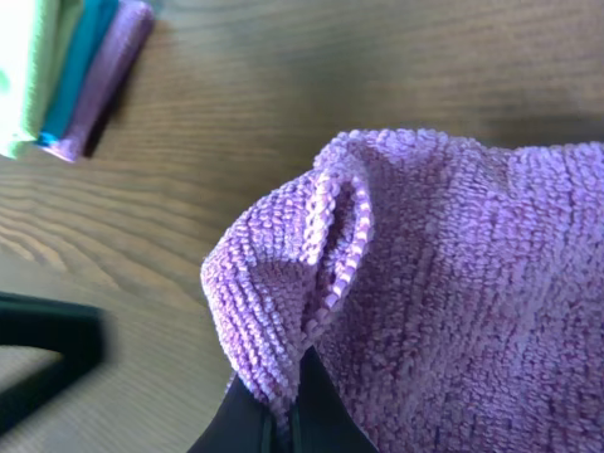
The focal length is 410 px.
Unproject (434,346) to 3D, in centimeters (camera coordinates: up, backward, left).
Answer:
(-3.4, -11.9, -3.8)

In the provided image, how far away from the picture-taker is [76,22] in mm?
301

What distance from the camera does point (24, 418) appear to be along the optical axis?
0.097 m

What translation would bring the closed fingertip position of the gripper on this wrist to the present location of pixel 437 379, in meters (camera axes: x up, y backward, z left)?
(-0.009, -0.024, -0.045)

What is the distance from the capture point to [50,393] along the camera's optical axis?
100 millimetres

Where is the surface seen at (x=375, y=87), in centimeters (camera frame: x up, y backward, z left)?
(6.8, -20.0, -3.5)

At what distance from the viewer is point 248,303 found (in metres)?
0.081

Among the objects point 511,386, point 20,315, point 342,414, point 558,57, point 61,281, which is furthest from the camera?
point 61,281

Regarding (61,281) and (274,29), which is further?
(61,281)

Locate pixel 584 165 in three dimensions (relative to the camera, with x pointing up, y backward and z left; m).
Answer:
(0.018, -0.124, -0.082)

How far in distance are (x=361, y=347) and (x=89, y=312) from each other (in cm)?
7.7

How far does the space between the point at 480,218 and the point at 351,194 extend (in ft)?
0.143

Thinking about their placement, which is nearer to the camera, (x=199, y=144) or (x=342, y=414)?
(x=342, y=414)

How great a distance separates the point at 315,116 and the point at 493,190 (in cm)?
11.6

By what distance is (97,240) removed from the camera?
11.67 inches

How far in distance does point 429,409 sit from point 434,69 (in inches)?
5.58

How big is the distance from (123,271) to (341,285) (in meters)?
0.219

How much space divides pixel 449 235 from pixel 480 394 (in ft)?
0.149

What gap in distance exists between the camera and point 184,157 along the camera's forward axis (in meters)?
0.266

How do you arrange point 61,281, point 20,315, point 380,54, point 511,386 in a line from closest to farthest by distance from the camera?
point 20,315, point 511,386, point 380,54, point 61,281

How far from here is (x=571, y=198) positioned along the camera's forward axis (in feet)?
0.392

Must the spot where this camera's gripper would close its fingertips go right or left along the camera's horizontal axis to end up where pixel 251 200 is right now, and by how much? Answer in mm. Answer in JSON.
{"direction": "left", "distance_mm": 22}

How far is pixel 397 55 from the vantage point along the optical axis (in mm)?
199

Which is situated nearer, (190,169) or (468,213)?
(468,213)

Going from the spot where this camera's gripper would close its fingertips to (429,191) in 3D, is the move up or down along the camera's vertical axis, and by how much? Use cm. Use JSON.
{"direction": "up", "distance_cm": 4.5}

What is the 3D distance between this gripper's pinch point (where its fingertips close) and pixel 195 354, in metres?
0.137

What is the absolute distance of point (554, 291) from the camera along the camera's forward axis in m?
0.117
